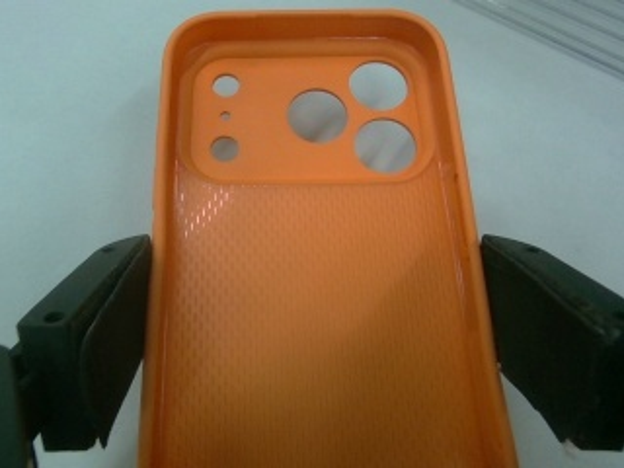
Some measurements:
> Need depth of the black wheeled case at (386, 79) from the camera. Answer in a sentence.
I don't see the black wheeled case anywhere in the frame.
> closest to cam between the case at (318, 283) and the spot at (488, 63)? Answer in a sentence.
In the comparison between the case at (318, 283) and the spot at (488, 63), the closer to the camera is the case at (318, 283).
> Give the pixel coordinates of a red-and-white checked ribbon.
There isn't a red-and-white checked ribbon in this view.
